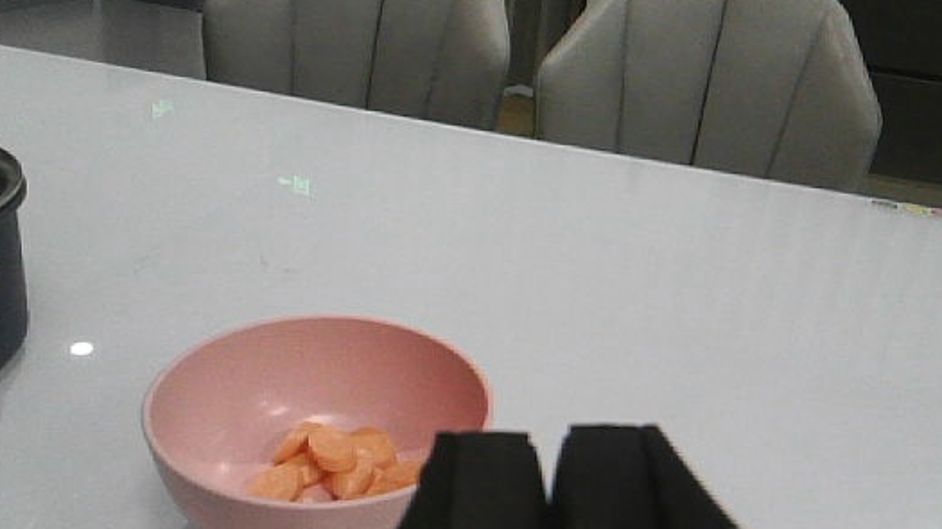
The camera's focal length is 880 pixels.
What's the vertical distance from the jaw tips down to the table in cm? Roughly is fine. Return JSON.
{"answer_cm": 18}
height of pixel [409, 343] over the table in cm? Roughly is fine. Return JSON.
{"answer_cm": 5}
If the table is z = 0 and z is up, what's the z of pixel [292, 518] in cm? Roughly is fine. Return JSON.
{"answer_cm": 5}
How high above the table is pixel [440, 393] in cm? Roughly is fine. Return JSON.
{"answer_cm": 4}
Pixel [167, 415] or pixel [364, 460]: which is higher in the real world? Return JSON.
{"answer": "pixel [167, 415]"}
